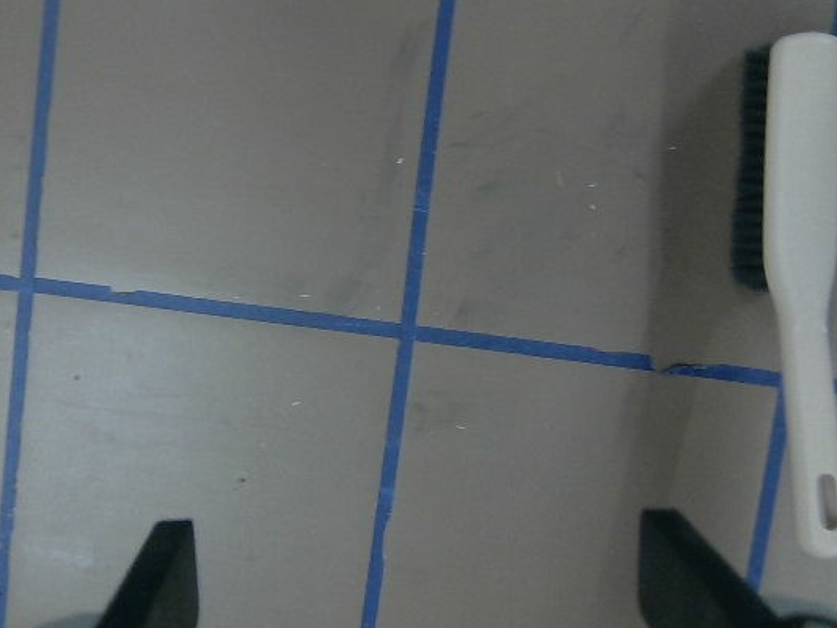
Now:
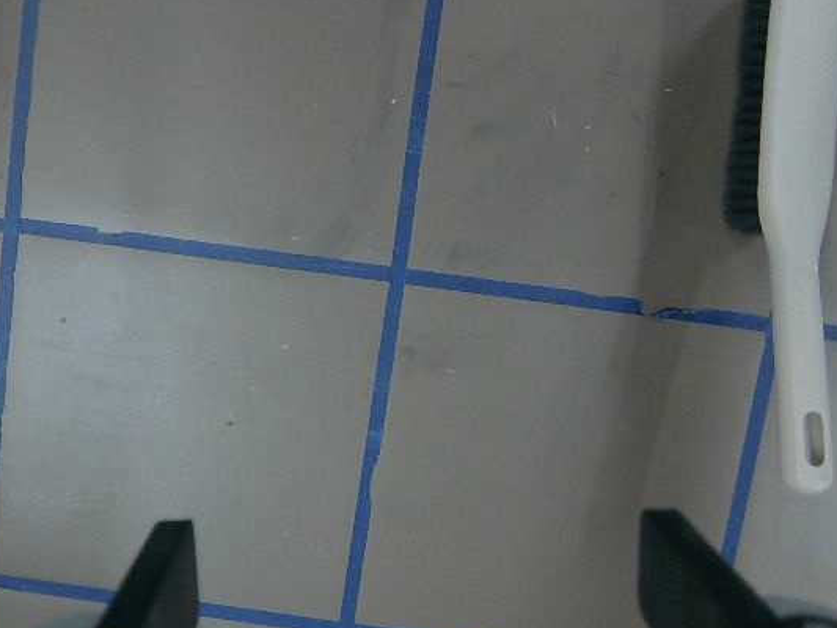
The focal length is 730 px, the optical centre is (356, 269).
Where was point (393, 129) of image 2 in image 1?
[400, 189]
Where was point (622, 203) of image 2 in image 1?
[629, 259]
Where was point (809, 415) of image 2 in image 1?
[822, 477]
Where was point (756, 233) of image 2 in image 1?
[762, 290]
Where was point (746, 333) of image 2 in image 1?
[757, 389]
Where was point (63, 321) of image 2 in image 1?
[77, 379]
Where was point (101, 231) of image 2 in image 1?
[114, 290]
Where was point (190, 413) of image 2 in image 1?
[202, 470]
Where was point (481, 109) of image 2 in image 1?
[487, 168]
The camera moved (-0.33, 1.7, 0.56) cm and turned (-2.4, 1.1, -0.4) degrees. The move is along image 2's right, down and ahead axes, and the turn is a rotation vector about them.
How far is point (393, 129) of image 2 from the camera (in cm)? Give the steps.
In image 1: (400, 189)
Lens distortion: small
Corrected for the turn = (400, 189) rotated by (2.4, -1.1, 0.4) degrees = (387, 158)
Shift in y = 158 − 129 = 29 px
Pixels from centre = 158 − 269 = -111 px
Depth = (focal length × move down − pixels from centre × move ahead) ÷ shift = (730 × 1.7 − (-111) × 0.56) ÷ 29 = (1241 − (-62.16)) ÷ 29 = 1303.16 ÷ 29 = 44.9 cm
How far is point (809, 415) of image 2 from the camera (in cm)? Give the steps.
In image 1: (822, 477)
Lens distortion: small
Corrected for the turn = (822, 477) rotated by (2.4, -1.1, 0.4) degrees = (796, 445)
Shift in y = 445 − 415 = 30 px
Pixels from centre = 445 − 269 = 176 px
Depth = (focal length × move down − pixels from centre × move ahead) ÷ shift = (730 × 1.7 − 176 × 0.56) ÷ 30 = (1241 − 98.56) ÷ 30 = 1142.44 ÷ 30 = 38.1 cm
